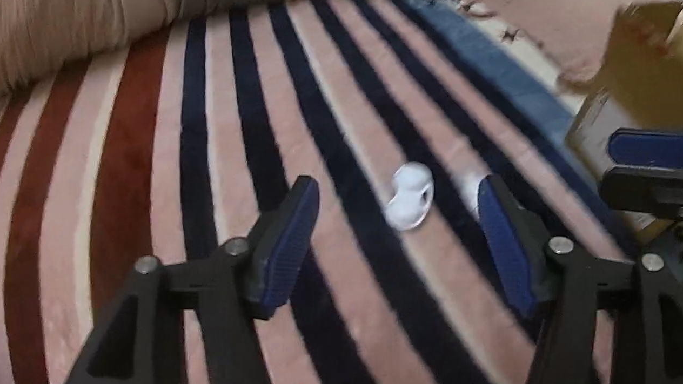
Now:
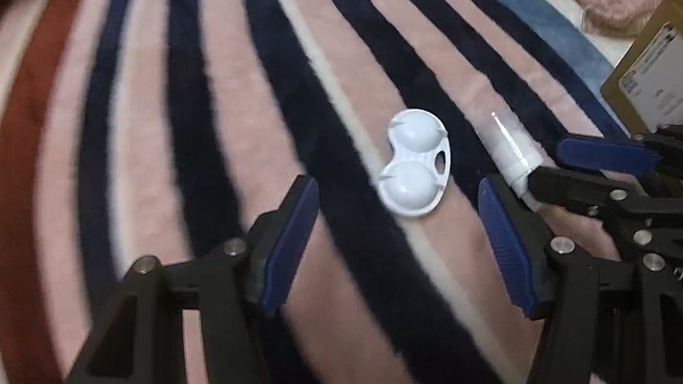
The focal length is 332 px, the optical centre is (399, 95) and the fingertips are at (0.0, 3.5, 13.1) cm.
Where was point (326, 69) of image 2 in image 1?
[354, 140]
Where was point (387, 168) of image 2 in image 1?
[391, 200]
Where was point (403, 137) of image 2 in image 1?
[403, 180]
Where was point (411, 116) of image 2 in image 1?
[410, 166]
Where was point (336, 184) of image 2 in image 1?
[359, 213]
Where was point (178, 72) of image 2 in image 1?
[253, 141]
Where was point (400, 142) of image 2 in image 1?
[401, 184]
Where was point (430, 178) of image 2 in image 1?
[419, 206]
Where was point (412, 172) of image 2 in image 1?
[406, 202]
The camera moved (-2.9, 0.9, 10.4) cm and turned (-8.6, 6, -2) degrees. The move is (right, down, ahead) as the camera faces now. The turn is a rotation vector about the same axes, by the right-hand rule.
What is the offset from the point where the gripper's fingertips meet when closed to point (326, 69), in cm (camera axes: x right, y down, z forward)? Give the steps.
Match in image 1: (354, 140)
Lens distortion: small
Without the rotation = (354, 140) rotated by (8.6, -6, 2) degrees = (318, 88)
Shift in y = 88 - 69 = 19 px
Pixels from centre = 88 - 95 = -7 px
Depth = (focal length * move down - pixels from centre * move ahead) / shift = (332 * 0.9 - (-7) * 10.4) / 19 = (298.8 - (-72.8)) / 19 = 371.6 / 19 = 19.6 cm
Right of the camera = (x - centre x) * depth / focal length = (326 - 399) * 19.6 / 332 = -4.3 cm
Down from the camera = (y - centre y) * depth / focal length = (69 - 95) * 19.6 / 332 = -1.5 cm
Offset = (right, down, depth) - fingertips = (-4.3, -1.5, 19.6) - (0.0, 3.5, 13.1) = (-4.3, -5.0, 6.5) cm
If I closed now, would that point be between the fingertips? no
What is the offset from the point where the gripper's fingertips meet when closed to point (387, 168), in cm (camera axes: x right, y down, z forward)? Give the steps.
Match in image 1: (391, 200)
Lens distortion: small
Without the rotation = (391, 200) rotated by (8.6, -6, 2) degrees = (354, 147)
Shift in x = 354 - 387 = -33 px
Pixels from centre = 354 - 399 = -45 px
Depth = (focal length * move right - pixels from centre * move ahead) / shift = (332 * (-2.9) - (-45) * 10.4) / (-33) = (-962.8 - (-468)) / (-33) = -494.8 / (-33) = 15.0 cm
Right of the camera = (x - centre x) * depth / focal length = (387 - 399) * 15.0 / 332 = -0.5 cm
Down from the camera = (y - centre y) * depth / focal length = (168 - 95) * 15.0 / 332 = 3.3 cm
Offset = (right, down, depth) - fingertips = (-0.5, 3.3, 15.0) - (0.0, 3.5, 13.1) = (-0.5, -0.2, 1.9) cm
If I closed now, would that point be between the fingertips? no
